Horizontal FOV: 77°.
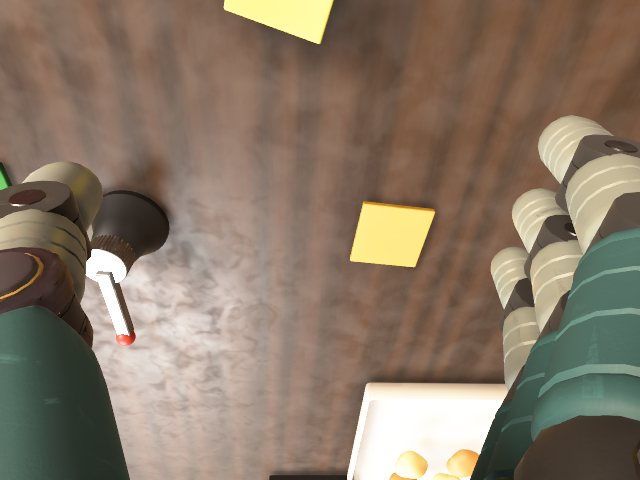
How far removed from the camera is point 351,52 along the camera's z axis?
38.5 cm

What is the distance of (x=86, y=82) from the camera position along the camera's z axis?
0.395 meters

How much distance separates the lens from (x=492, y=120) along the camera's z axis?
0.429 metres

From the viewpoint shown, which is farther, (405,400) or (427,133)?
(405,400)

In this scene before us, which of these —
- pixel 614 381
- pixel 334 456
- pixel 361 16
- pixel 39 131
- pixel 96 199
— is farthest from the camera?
pixel 334 456

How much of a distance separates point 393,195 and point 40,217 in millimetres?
386

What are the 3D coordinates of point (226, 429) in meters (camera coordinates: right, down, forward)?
(-0.184, 0.372, 0.783)

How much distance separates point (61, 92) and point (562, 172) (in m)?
0.447

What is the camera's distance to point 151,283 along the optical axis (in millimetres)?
553

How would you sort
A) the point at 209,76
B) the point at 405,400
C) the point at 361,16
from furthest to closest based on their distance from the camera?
the point at 405,400
the point at 209,76
the point at 361,16

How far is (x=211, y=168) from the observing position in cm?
45.3

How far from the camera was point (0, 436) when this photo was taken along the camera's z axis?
0.080m

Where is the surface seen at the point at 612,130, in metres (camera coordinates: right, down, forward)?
(0.322, -0.121, 0.439)

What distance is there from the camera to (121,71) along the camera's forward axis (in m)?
0.390

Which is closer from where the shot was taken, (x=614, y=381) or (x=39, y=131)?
(x=614, y=381)

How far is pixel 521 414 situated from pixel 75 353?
0.118 m

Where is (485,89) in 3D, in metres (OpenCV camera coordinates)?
(0.170, -0.155, 0.409)

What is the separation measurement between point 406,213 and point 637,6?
288mm

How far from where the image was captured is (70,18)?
362 millimetres

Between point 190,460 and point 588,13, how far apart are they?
0.988m

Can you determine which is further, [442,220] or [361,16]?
[442,220]

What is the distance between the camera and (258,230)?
0.506 meters

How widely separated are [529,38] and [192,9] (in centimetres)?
31.7
